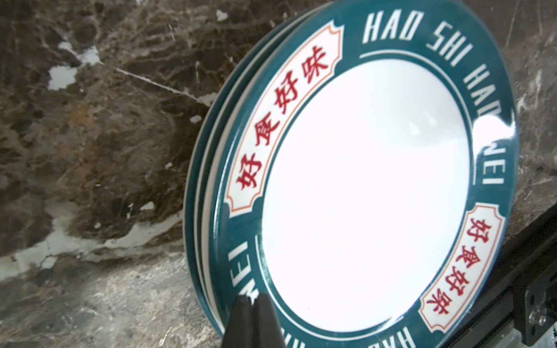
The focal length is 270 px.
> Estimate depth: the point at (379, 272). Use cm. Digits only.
15.8
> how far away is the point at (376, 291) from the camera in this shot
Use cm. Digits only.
15.8
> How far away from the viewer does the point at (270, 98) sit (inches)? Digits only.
3.8
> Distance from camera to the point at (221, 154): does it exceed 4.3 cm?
Yes.
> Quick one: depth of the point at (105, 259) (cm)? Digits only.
11.2
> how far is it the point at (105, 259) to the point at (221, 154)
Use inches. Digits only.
2.8
